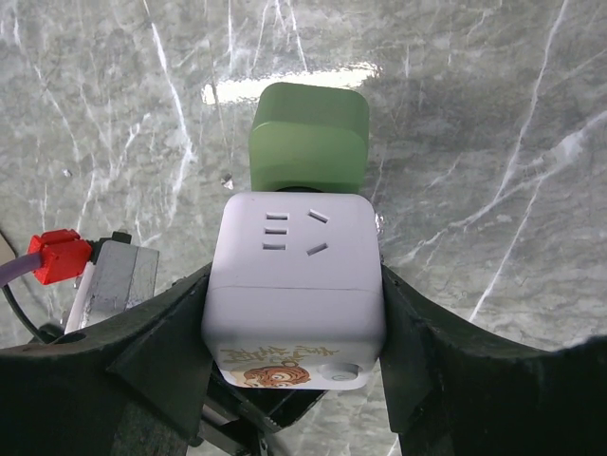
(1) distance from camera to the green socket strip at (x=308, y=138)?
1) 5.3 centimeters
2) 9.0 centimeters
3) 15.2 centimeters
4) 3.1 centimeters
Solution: 3
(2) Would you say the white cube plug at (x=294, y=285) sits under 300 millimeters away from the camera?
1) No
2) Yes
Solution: 2
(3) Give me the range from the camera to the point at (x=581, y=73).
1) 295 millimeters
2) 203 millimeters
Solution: 2
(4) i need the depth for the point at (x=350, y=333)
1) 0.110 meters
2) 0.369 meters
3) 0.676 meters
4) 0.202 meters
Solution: 1
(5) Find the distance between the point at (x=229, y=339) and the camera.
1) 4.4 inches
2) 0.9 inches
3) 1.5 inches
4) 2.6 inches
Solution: 1
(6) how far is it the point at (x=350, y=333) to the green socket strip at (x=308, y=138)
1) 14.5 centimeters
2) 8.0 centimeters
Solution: 2
